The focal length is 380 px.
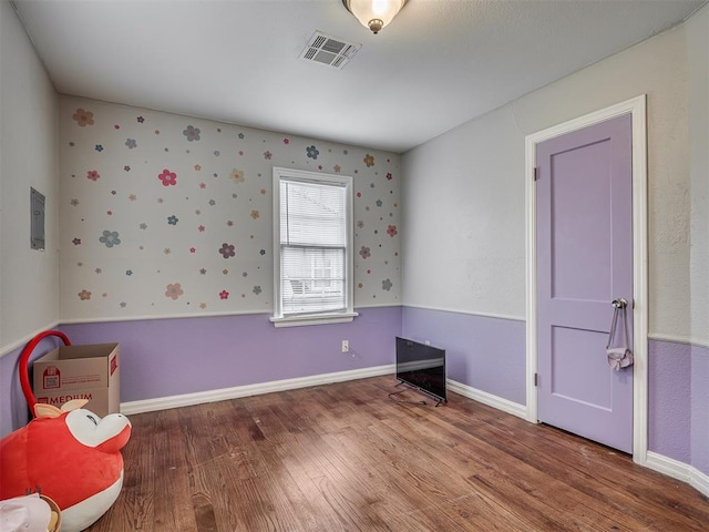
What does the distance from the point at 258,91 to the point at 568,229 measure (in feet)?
8.26

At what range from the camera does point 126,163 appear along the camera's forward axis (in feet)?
10.4

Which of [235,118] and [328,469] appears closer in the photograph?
[328,469]

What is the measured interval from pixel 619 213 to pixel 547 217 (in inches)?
19.3

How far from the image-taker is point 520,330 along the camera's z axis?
3045mm

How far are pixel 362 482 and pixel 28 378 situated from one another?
6.63 feet

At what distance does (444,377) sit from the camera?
10.8 ft

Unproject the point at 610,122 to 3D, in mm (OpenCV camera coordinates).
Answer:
(1648, -922, 2436)

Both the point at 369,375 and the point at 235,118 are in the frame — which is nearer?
the point at 235,118

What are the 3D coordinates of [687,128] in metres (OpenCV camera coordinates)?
(1.85, -0.77, 2.10)

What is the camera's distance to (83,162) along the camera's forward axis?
3.03m

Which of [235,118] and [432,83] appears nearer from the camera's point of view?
[432,83]

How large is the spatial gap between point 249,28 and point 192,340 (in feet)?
8.22

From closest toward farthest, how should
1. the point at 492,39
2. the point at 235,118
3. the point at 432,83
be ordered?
the point at 492,39 < the point at 432,83 < the point at 235,118

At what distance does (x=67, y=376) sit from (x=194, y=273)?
127 centimetres

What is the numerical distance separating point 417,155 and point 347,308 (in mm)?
1858

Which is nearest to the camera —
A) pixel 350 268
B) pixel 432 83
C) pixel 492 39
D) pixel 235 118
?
pixel 492 39

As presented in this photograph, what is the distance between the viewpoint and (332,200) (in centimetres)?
409

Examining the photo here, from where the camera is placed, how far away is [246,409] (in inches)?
128

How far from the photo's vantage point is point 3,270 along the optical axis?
1.87 m

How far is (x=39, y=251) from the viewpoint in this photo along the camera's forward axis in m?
2.43

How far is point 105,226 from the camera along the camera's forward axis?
122 inches

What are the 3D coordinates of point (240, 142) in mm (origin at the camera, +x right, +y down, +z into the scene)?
(-1077, -1172, 3596)
